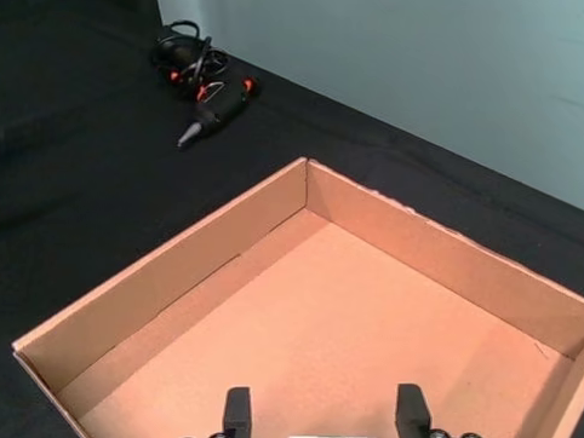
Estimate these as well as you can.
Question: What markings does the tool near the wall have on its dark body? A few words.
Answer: orange-red accents

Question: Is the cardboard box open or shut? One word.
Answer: Open

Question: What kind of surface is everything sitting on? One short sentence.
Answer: Everything is sitting on a black, cloth-like surface.

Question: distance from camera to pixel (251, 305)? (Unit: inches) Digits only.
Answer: 10.8

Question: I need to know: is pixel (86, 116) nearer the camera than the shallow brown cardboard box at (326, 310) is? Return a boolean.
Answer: false

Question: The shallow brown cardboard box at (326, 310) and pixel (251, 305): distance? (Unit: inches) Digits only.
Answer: 1.7

